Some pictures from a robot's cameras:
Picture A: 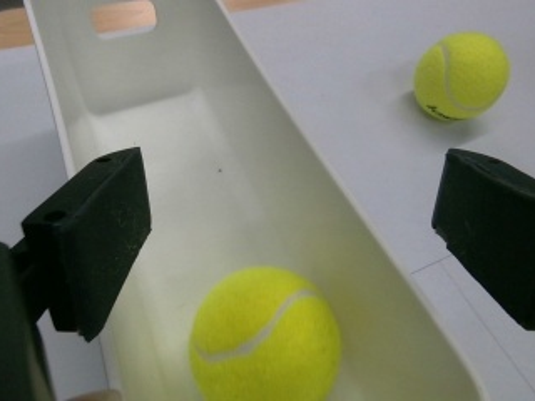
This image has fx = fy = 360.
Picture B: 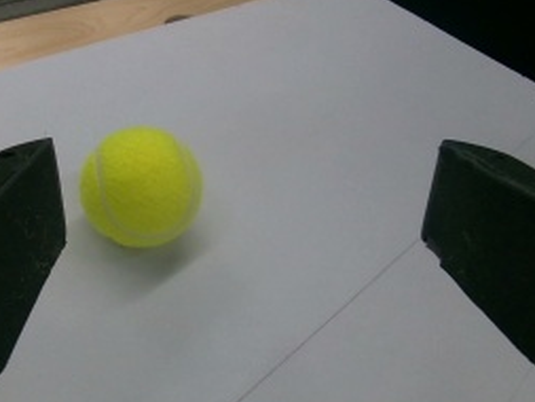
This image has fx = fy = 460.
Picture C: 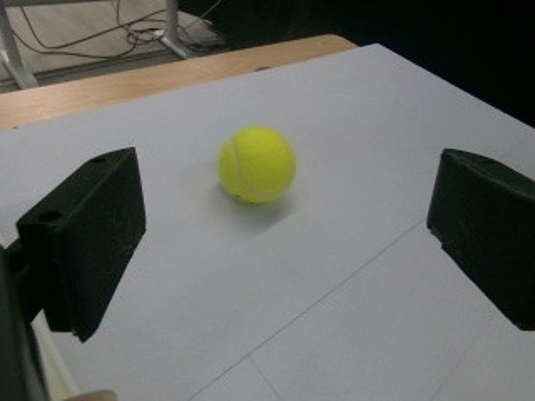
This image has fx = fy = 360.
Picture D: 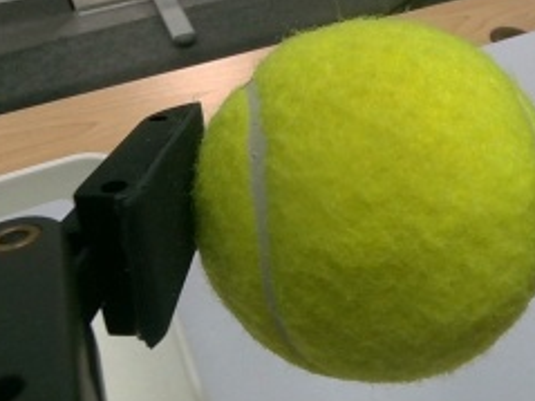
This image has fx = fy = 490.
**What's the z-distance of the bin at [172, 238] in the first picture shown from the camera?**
22.3 cm.

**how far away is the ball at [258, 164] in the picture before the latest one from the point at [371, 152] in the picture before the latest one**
18.6 cm.

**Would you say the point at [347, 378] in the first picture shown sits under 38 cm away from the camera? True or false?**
True.

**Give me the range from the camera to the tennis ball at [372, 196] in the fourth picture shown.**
7.5 cm.

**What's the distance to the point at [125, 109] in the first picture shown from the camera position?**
27.4 cm.

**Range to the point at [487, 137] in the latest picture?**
7.6 cm.

